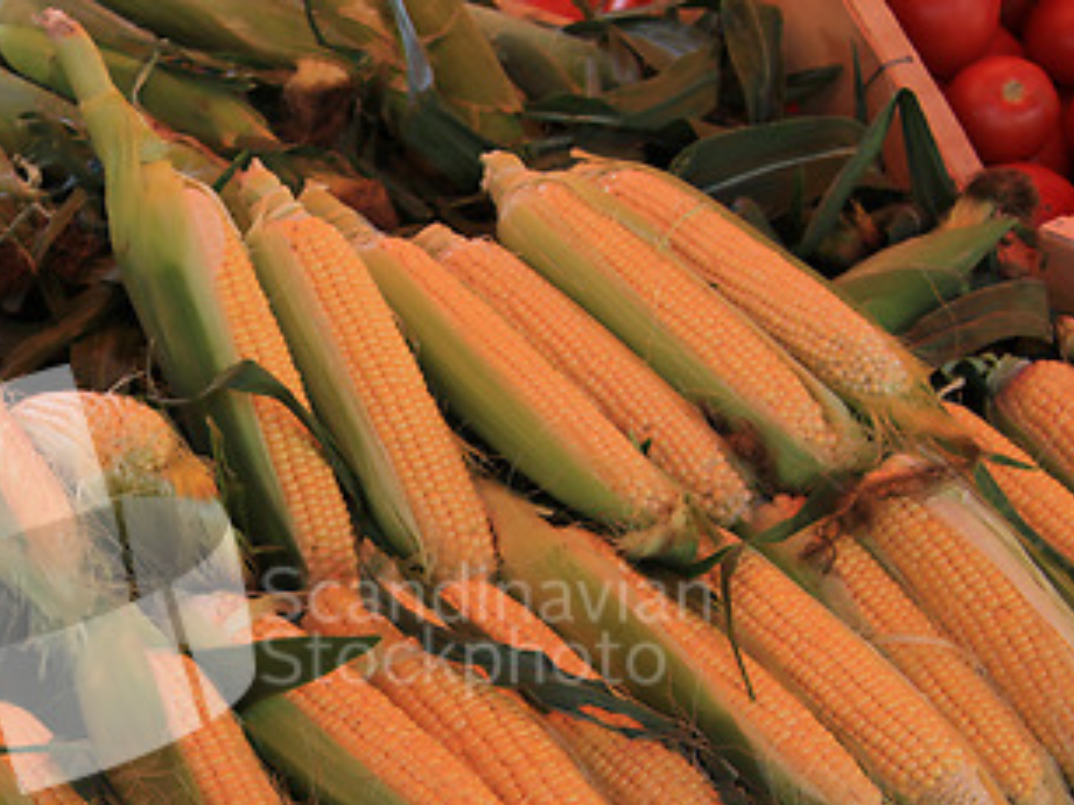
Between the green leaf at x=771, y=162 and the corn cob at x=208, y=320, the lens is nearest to the corn cob.
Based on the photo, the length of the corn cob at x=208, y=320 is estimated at 260mm.
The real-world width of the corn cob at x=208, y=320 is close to 47mm.
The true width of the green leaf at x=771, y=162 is 51mm.
